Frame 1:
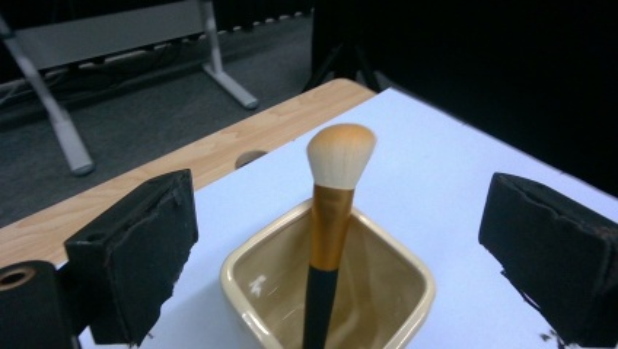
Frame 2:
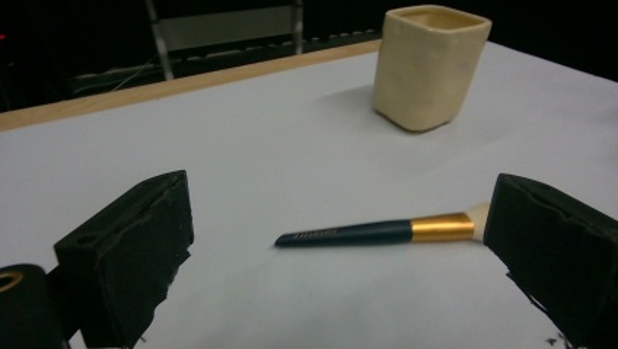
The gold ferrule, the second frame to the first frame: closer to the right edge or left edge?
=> left edge
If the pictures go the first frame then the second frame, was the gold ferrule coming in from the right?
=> no
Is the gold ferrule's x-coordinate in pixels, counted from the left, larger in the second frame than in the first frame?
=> yes
